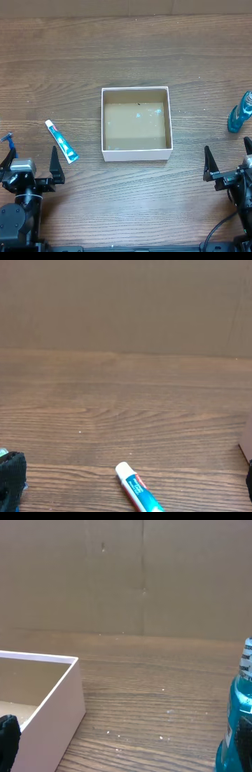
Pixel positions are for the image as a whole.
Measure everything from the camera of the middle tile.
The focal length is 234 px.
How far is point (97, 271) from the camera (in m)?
0.512
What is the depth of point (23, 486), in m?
0.095
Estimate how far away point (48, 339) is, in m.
0.597
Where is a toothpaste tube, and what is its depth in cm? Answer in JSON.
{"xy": [139, 489], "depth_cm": 24.5}
